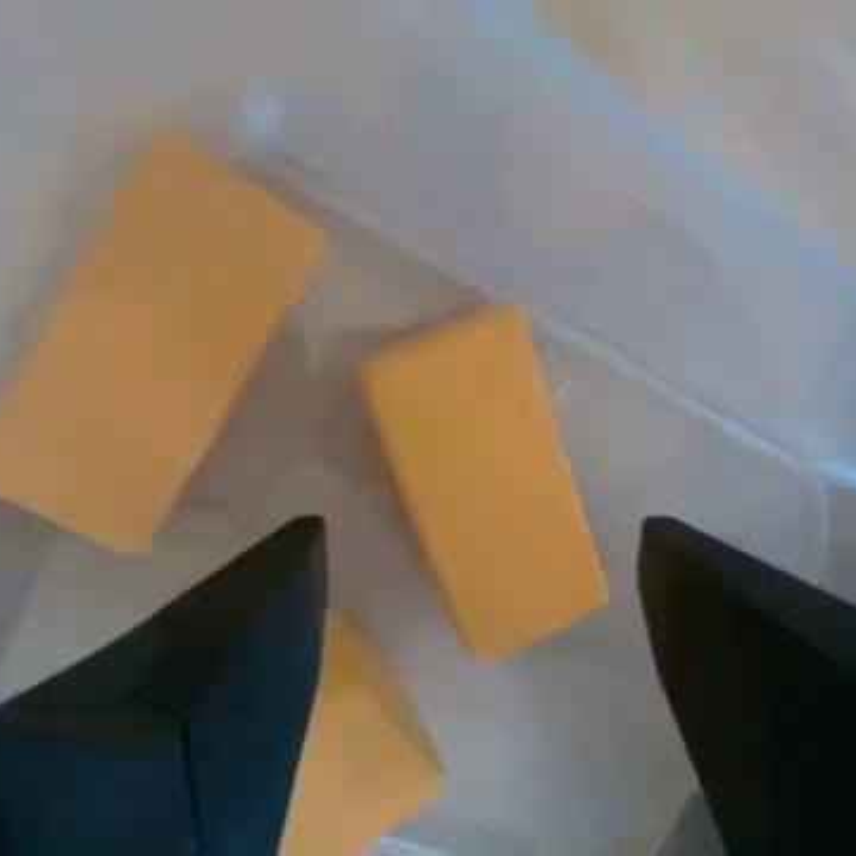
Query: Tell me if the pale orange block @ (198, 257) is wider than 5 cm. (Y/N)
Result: N.
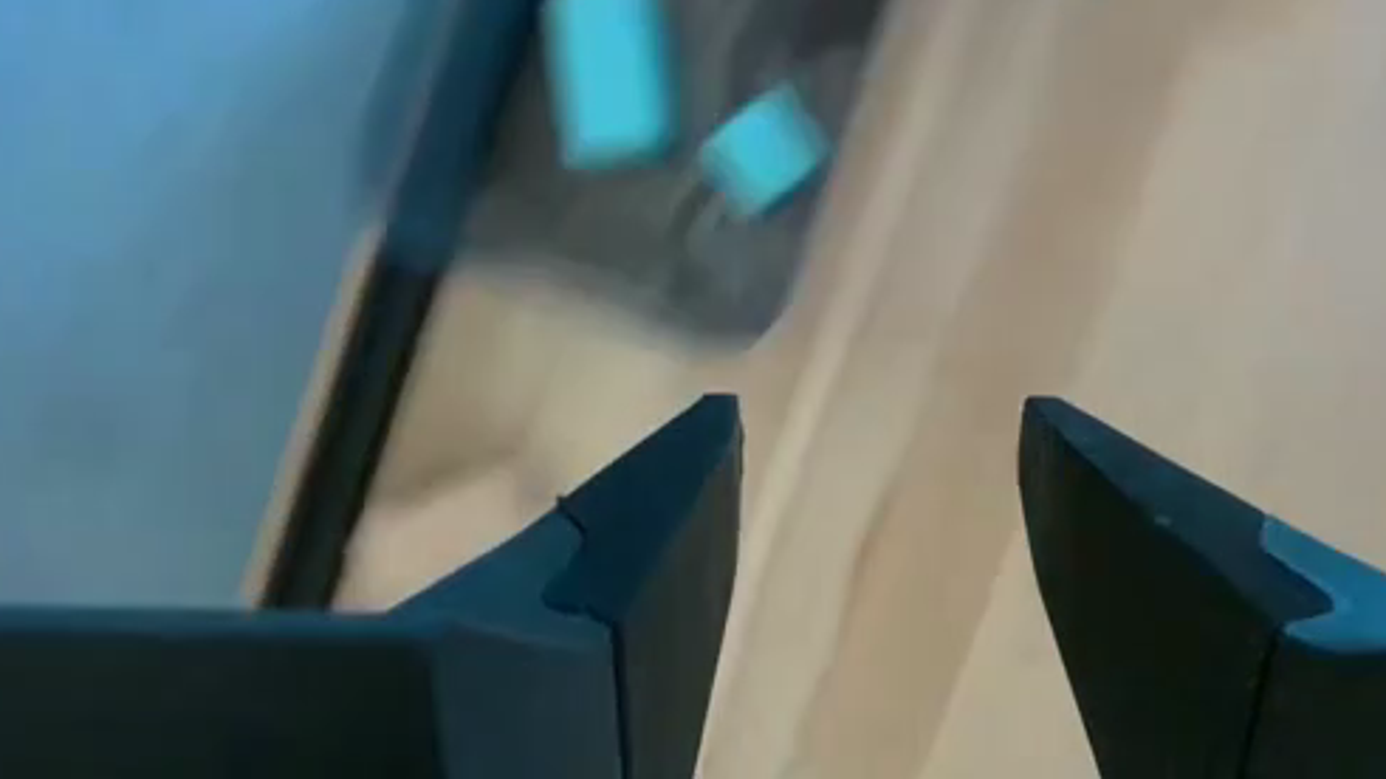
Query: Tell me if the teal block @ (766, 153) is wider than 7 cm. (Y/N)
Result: N.
